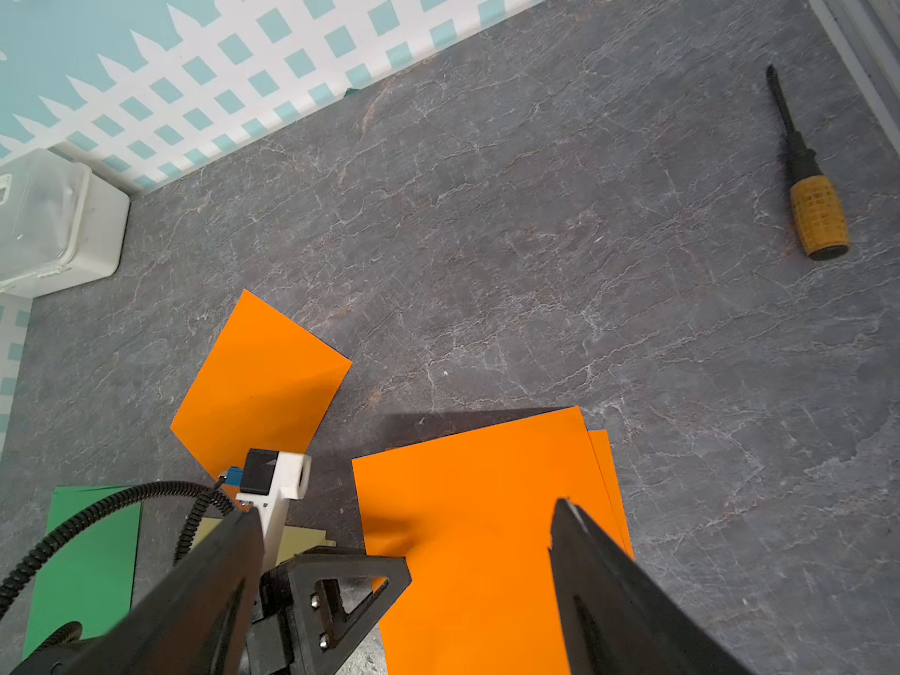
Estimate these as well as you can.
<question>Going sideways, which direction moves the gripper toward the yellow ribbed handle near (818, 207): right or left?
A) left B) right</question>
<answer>B)</answer>
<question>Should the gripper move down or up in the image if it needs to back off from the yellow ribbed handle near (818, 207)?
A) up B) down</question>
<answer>B)</answer>
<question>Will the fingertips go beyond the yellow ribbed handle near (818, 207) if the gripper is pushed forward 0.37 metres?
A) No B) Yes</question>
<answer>B)</answer>
